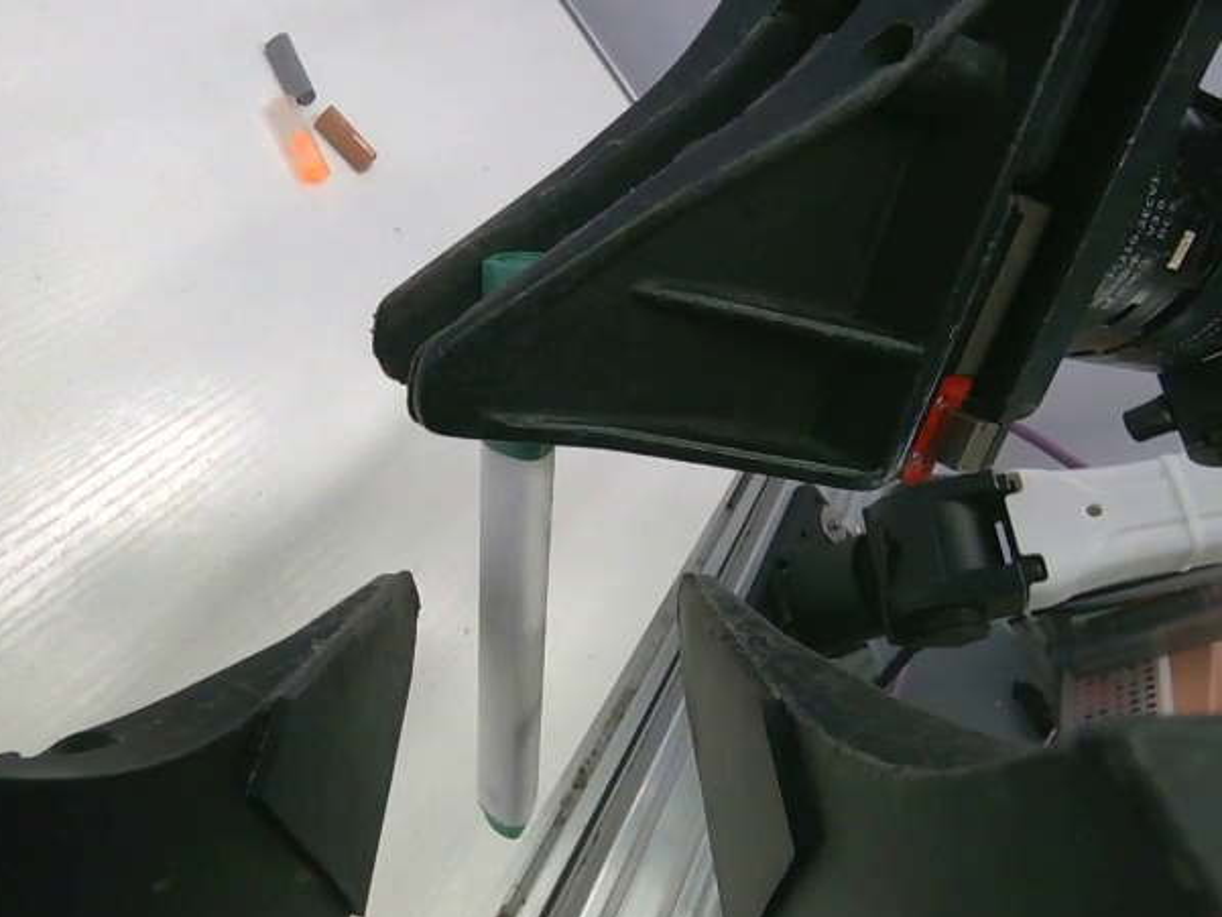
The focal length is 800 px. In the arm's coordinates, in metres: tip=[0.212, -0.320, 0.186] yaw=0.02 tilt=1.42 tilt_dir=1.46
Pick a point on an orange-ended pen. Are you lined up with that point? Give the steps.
Orange-ended pen: at (297, 143)
Going straight down, the gripper lands at: (229, 734)
Error right in the image ≈ -0.025 m, ignoring height (the point only appears right of the landing spot because of the viewpoint)
Error up in the image ≈ 0.266 m
Image right, in the arm's axes = (cos(yaw), sin(yaw)) = (cos(0.02), sin(0.02)) = (1.000, 0.020)
Image up, in the arm's axes = (-sin(yaw), cos(yaw)) = (-0.020, 1.000)
Move = error right × image right + error up × image up = -0.025 × (1.000, 0.020) + 0.266 × (-0.020, 1.000) = (-0.030, 0.266) m
Target = tip + move = (0.212, -0.320) + (-0.030, 0.266) = (0.182, -0.054) m
Distance to move = √((-0.030)² + 0.266²) = 0.268 m
Lined up (within 0.02 m)? 0.268 ≥ 0.02, so no
